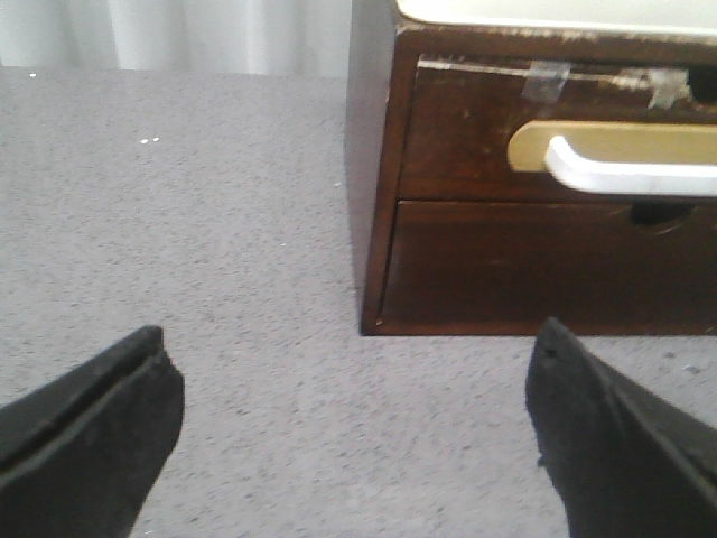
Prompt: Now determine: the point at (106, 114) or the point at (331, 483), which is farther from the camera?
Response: the point at (106, 114)

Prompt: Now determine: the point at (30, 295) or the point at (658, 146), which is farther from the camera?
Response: the point at (30, 295)

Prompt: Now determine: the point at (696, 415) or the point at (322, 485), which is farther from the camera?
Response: the point at (696, 415)

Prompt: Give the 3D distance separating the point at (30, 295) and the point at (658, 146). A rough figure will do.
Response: ~41 cm

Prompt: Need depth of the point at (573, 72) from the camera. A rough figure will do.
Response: ~27 cm

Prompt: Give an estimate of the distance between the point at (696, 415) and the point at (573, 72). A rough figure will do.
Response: ~23 cm

